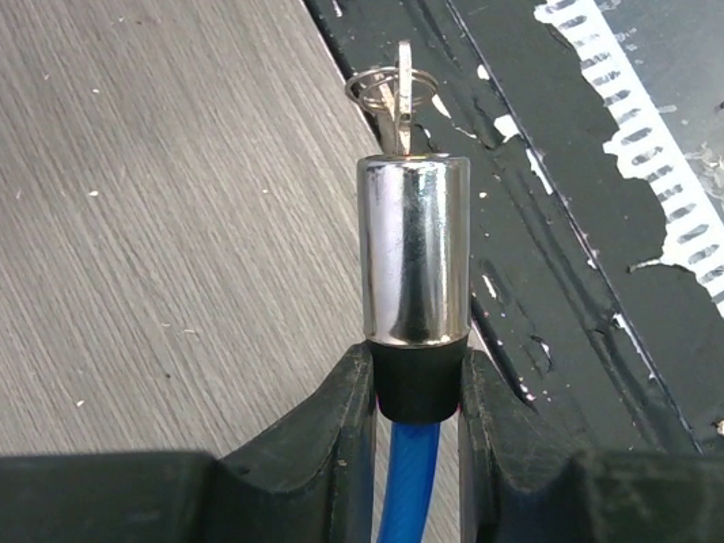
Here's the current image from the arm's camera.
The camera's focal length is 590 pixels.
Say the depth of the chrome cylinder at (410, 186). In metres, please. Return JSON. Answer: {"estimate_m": 0.116}
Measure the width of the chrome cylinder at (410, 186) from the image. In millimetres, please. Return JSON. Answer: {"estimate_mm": 23}
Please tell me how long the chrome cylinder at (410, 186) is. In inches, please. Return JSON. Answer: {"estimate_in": 1.5}
